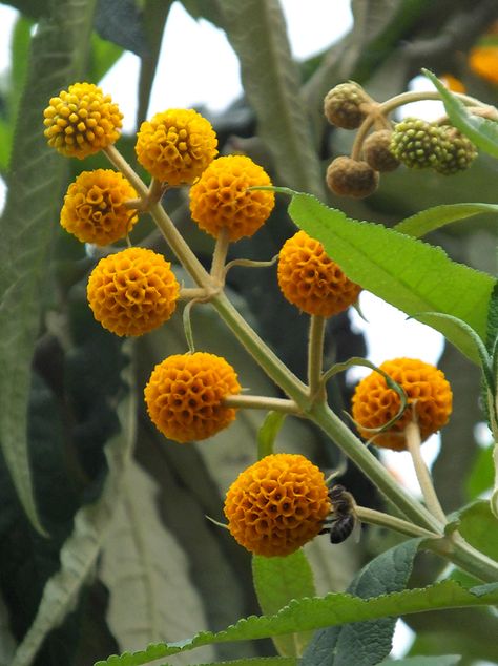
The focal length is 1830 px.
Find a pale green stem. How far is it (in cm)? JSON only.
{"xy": [371, 466], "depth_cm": 53.0}
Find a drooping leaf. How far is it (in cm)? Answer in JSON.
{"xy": [400, 269], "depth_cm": 52.9}
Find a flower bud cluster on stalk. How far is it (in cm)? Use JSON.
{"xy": [388, 142], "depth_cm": 56.0}
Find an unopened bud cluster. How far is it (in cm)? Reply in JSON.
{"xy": [432, 146], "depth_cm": 54.2}
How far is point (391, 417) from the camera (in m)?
0.585
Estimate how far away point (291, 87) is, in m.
0.783
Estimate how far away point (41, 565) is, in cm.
77.8
